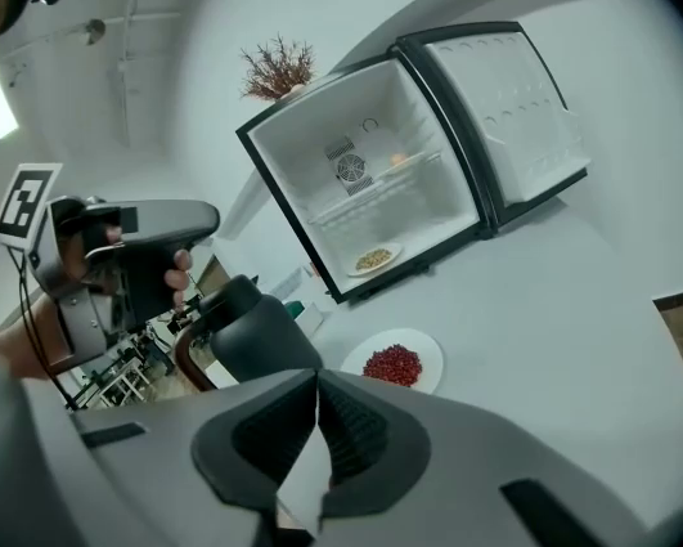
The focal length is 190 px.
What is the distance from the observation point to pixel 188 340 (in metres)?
0.20

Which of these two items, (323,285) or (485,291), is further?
(323,285)

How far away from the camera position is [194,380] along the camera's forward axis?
191 mm

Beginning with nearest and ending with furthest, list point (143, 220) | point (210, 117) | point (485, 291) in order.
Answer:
1. point (143, 220)
2. point (485, 291)
3. point (210, 117)

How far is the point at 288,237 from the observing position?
1.54 meters

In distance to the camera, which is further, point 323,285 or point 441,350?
point 323,285

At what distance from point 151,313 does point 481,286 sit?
0.45 m

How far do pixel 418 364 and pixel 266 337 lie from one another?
208mm

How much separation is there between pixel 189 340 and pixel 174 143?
2614 mm

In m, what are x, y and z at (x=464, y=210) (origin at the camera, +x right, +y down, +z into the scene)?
(0.311, -0.157, 0.439)

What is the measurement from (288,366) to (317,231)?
33.7 cm

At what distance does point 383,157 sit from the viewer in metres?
0.55

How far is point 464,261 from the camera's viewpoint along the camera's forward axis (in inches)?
15.69

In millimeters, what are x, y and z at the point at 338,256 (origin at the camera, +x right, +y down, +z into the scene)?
(-8, -55, 638)

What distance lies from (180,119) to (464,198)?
7.746 feet

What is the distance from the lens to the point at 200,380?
7.70 inches

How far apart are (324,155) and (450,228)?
16.51 inches

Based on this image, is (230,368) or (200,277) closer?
(230,368)

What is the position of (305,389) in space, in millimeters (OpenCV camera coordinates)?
(-18, 60, 89)

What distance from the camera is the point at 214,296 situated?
22.7 centimetres

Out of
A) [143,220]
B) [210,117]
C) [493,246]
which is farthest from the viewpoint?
[210,117]

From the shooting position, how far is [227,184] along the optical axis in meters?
1.37

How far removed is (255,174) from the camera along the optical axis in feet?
3.87
